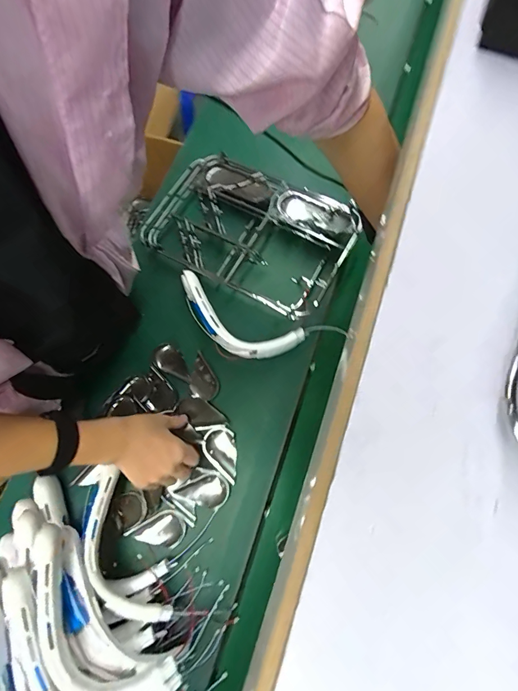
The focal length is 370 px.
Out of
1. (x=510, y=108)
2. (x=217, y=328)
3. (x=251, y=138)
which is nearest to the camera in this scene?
(x=510, y=108)

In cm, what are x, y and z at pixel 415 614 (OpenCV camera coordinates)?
(5.9, 10.2, 14.1)

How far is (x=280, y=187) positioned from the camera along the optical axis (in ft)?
2.22

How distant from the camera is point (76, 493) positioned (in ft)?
1.89

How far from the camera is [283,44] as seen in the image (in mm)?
240

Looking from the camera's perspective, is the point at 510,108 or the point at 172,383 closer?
the point at 510,108

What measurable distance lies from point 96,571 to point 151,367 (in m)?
0.29

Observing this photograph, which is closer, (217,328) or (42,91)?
(42,91)

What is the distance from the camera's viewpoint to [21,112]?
0.19 m

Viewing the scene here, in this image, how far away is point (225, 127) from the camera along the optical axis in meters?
0.70

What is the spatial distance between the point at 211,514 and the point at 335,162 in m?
0.50

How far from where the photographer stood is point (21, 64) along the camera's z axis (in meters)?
0.18

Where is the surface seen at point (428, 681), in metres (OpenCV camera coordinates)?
(0.061, 0.120, 0.132)

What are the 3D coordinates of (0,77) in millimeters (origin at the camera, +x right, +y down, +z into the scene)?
(-123, -127, 177)

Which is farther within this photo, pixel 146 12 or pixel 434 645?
pixel 146 12

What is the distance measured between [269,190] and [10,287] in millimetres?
524

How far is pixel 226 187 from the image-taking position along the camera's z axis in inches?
27.64

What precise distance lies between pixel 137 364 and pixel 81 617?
14.10 inches

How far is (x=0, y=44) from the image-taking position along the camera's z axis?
0.17 metres

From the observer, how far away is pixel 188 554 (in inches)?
21.20

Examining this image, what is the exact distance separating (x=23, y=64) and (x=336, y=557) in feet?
0.88

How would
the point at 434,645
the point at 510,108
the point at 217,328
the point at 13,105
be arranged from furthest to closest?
1. the point at 217,328
2. the point at 510,108
3. the point at 13,105
4. the point at 434,645
